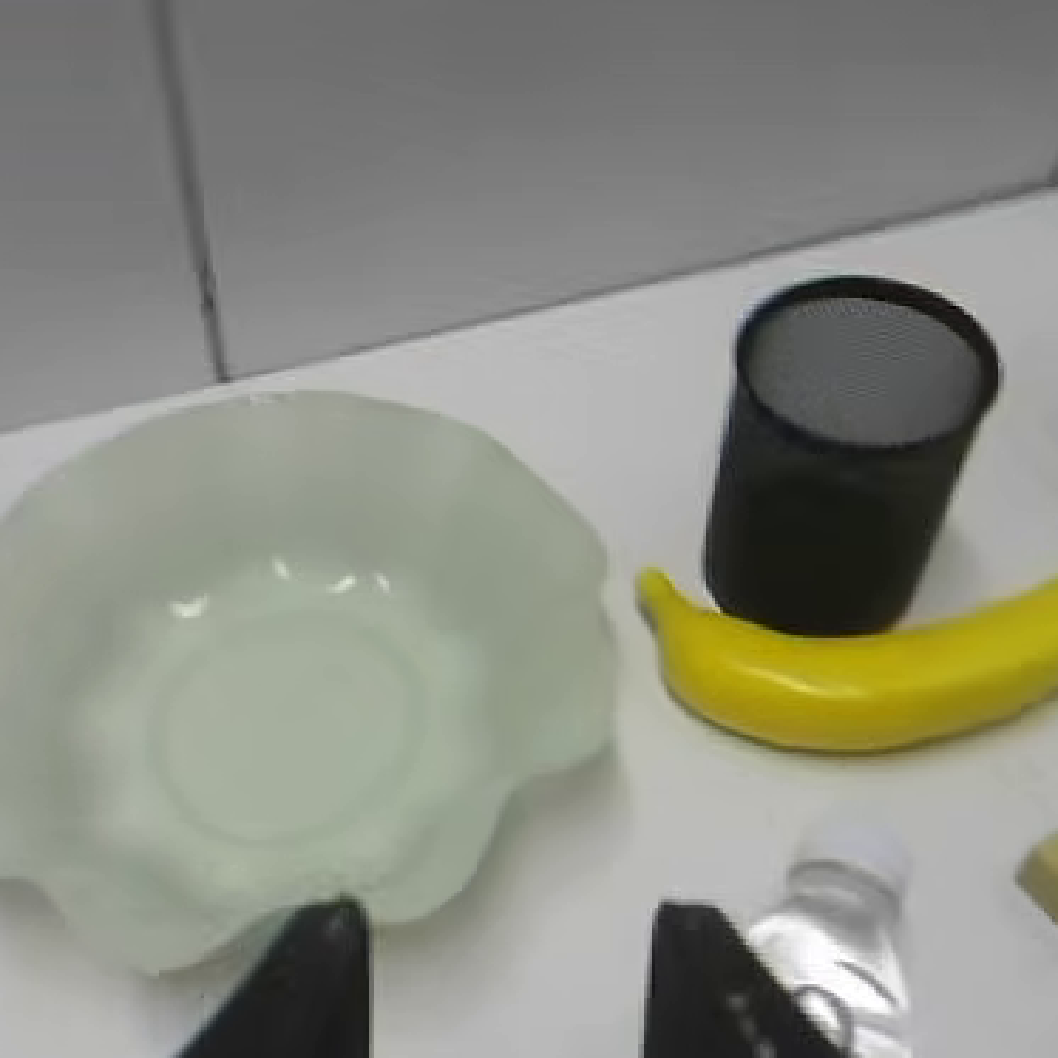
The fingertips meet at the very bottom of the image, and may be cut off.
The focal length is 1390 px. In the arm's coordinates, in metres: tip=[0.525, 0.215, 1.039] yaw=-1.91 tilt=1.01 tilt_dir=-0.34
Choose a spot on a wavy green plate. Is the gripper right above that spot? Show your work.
Wavy green plate: pixel (256, 673)
Spot straight below the gripper: below the picture
Gap right in the picture ~ -0.081 m
Gap up in the picture ~ 0.230 m
Picture right, in the arm's axes = (cos(yaw), sin(yaw)) = (cos(-1.91), sin(-1.91)) = (-0.333, -0.943)
Picture up, in the arm's axes = (-sin(yaw), cos(yaw)) = (0.943, -0.333)
Move = gap right * picture right + gap up * picture up = -0.081 * (-0.333, -0.943) + 0.230 * (0.943, -0.333) = (0.244, 0.000) m
Target = tip + move = (0.525, 0.215) + (0.244, 0.000) = (0.769, 0.215) m
Length of the move = sqrt(0.244**2 + 0.000**2) = 0.244 m
Lined up (within 0.02 m)? 0.244 >= 0.02, so no
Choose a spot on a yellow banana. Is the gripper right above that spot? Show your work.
Yellow banana: pixel (903, 662)
Spot straight below the gripper: below the picture
Gap right in the picture ~ 0.129 m
Gap up in the picture ~ 0.212 m
Picture right, in the arm's axes = (cos(yaw), sin(yaw)) = (cos(-1.91), sin(-1.91)) = (-0.333, -0.943)
Picture up, in the arm's axes = (-sin(yaw), cos(yaw)) = (0.943, -0.333)
Move = gap right * picture right + gap up * picture up = 0.129 * (-0.333, -0.943) + 0.212 * (0.943, -0.333) = (0.157, -0.192) m
Target = tip + move = (0.525, 0.215) + (0.157, -0.192) = (0.682, 0.023) m
Length of the move = sqrt(0.157**2 + (-0.192)**2) = 0.248 m
Lined up (within 0.02 m)? 0.248 >= 0.02, so no
